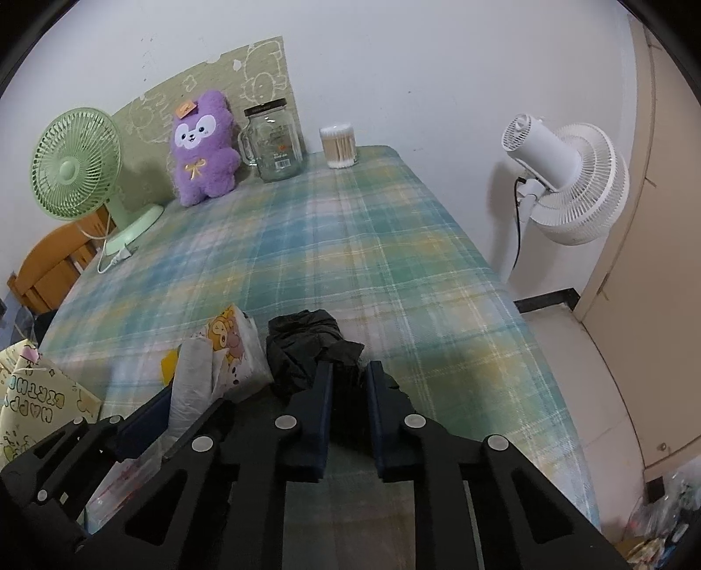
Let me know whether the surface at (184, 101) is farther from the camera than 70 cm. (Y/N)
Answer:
N
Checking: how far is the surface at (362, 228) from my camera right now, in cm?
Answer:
26.6 cm
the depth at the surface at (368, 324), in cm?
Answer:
18.3 cm
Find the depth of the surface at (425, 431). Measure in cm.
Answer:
7.2 cm
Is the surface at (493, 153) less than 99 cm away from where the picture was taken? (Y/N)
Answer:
Y
